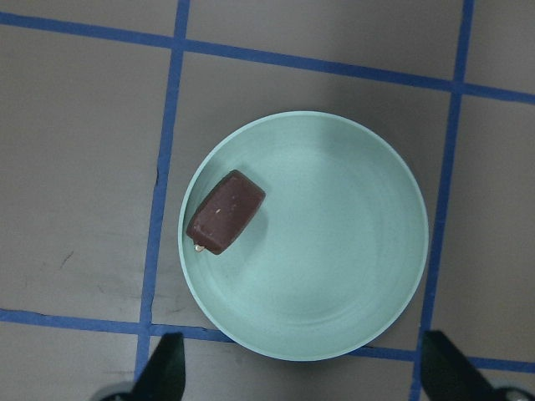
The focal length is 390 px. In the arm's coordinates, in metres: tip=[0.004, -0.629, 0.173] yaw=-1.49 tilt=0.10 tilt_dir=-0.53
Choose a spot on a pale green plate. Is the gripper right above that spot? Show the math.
Pale green plate: pixel (334, 276)
Where the gripper would land: (273, 264)
Gap right in the picture ≈ 0.052 m
Gap up in the picture ≈ -0.011 m
Picture right, in the arm's axes = (cos(yaw), sin(yaw)) = (cos(-1.49), sin(-1.49)) = (0.081, -0.997)
Picture up, in the arm's axes = (-sin(yaw), cos(yaw)) = (0.997, 0.081)
Move = gap right × picture right + gap up × picture up = 0.052 × (0.081, -0.997) + (-0.011) × (0.997, 0.081) = (-0.007, -0.053) m
New position = tip + move = (0.004, -0.629) + (-0.007, -0.053) = (-0.003, -0.682) m
Length of the move = √((-0.007)² + (-0.053)²) = 0.053 m
Lined up (within 0.02 m)? 0.053 ≥ 0.02, so no
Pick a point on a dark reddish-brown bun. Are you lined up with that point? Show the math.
Dark reddish-brown bun: pixel (223, 210)
Where the gripper would land: (273, 264)
Gap right in the picture ≈ -0.039 m
Gap up in the picture ≈ 0.048 m
Picture right, in the arm's axes = (cos(yaw), sin(yaw)) = (cos(-1.49), sin(-1.49)) = (0.081, -0.997)
Picture up, in the arm's axes = (-sin(yaw), cos(yaw)) = (0.997, 0.081)
Move = gap right × picture right + gap up × picture up = -0.039 × (0.081, -0.997) + 0.048 × (0.997, 0.081) = (0.045, 0.043) m
New position = tip + move = (0.004, -0.629) + (0.045, 0.043) = (0.049, -0.586) m
Length of the move = √(0.045² + 0.043²) = 0.062 m
Lined up (within 0.02 m)? 0.062 ≥ 0.02, so no
